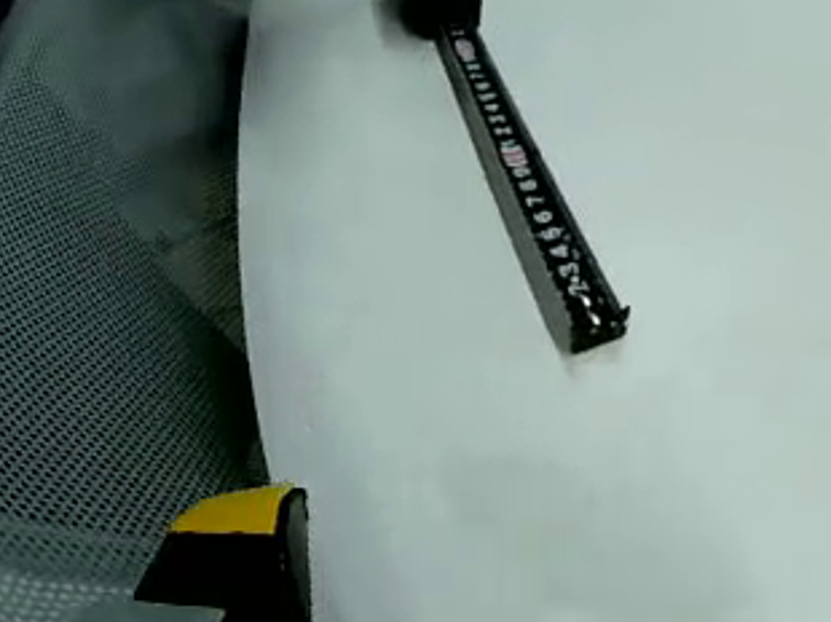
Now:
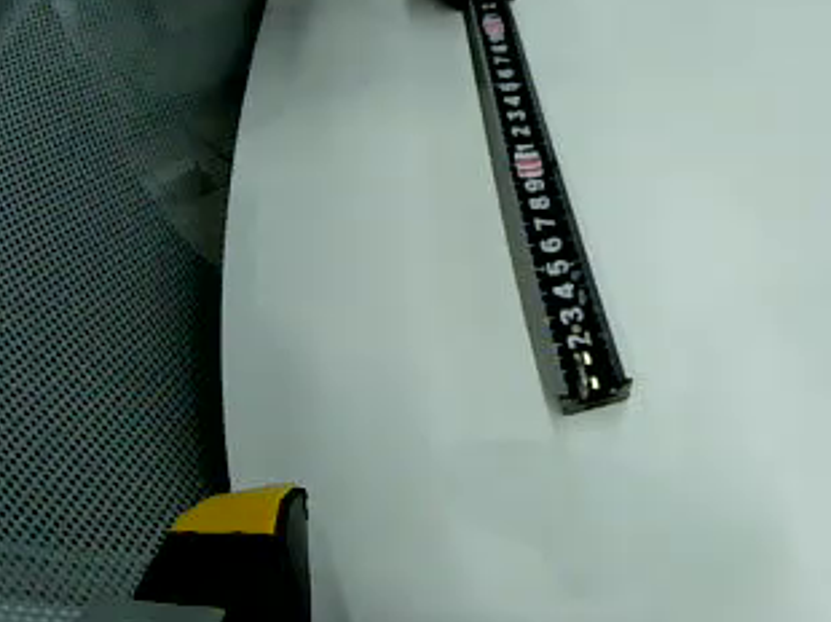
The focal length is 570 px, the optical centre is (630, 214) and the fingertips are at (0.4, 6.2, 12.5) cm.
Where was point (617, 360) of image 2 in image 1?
[614, 299]
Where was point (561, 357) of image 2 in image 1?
[565, 302]
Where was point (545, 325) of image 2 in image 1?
[547, 278]
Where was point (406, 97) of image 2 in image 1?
[393, 116]
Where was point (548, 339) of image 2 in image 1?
[551, 289]
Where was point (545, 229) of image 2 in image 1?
[536, 205]
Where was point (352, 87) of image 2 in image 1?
[342, 109]
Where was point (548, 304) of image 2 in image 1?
[547, 261]
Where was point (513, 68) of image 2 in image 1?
[488, 81]
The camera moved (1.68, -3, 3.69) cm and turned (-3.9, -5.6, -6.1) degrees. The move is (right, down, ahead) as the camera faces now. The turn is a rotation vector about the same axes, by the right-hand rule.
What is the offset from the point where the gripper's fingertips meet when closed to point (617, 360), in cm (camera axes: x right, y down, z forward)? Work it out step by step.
In image 1: (614, 299)
Lens distortion: small
With the camera's turn undone = (614, 299) rotated by (3.9, 5.6, 6.1) degrees = (663, 261)
Disparity in y = 261 - 360 = -99 px
Pixels from centre = 261 - 214 = 47 px
Depth = (focal length × move down - pixels from centre × move ahead) / disparity = (570 × (-3) - 47 × 3.69) / (-99) = (-1710 - 173.43) / (-99) = -1883.43 / (-99) = 19.0 cm
Right of the camera = (x - centre x) × depth / focal length = (617 - 630) × 19.0 / 570 = -0.4 cm
Down from the camera = (y - centre y) × depth / focal length = (360 - 214) × 19.0 / 570 = 4.9 cm
Offset = (right, down, depth) - fingertips = (-0.4, 4.9, 19.0) - (0.4, 6.2, 12.5) = (-0.8, -1.3, 6.5) cm
Between the fingers? no
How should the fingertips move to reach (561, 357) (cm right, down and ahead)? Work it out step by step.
In image 1: (565, 302)
Lens distortion: small
With the camera's turn undone = (565, 302) rotated by (3.9, 5.6, 6.1) degrees = (614, 258)
Disparity in y = 258 - 357 = -99 px
Pixels from centre = 258 - 214 = 44 px
Depth = (focal length × move down - pixels from centre × move ahead) / disparity = (570 × (-3) - 44 × 3.69) / (-99) = (-1710 - 162.36) / (-99) = -1872.36 / (-99) = 18.9 cm
Right of the camera ≈ -2.4 cm
Down from the camera ≈ 4.9 cm
Offset = (right, down, depth) - fingertips = (-2.4, 4.9, 18.9) - (0.4, 6.2, 12.5) = (-2.8, -1.3, 6.4) cm
Between the fingers? no
